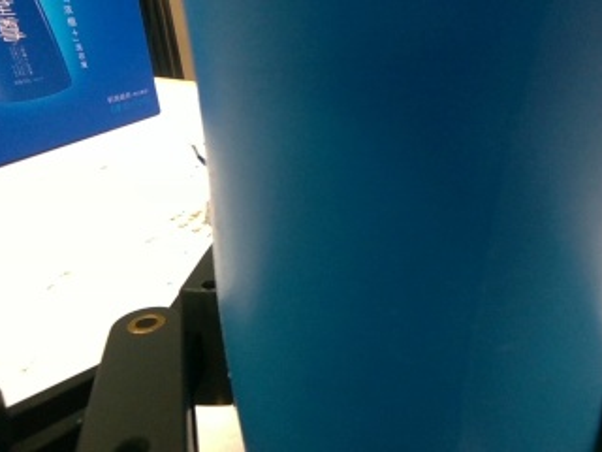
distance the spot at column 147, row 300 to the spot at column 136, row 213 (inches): 3.6
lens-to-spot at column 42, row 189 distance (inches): 12.1
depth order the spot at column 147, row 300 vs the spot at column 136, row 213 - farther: spot at column 136, row 213
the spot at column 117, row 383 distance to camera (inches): 2.7
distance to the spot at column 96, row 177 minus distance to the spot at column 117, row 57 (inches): -3.3
